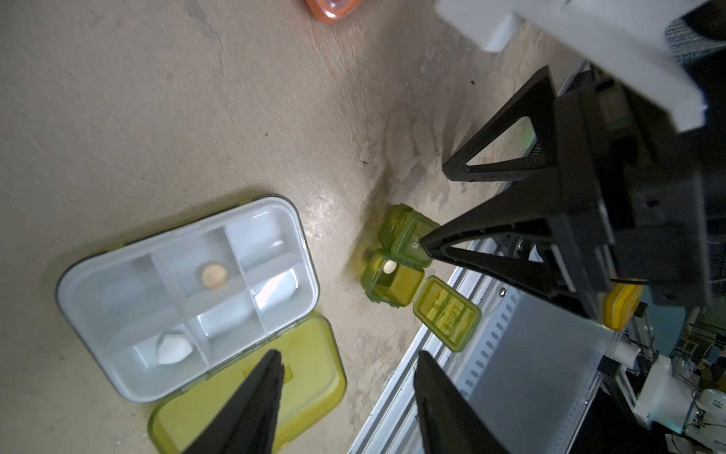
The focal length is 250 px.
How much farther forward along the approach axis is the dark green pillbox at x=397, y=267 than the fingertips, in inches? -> 2.8 inches
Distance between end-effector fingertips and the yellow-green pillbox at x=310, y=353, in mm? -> 74 millimeters
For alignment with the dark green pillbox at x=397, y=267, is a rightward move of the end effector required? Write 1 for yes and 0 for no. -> 1
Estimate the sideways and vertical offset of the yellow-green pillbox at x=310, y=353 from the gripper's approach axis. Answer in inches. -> left 1.0 inches / down 2.1 inches
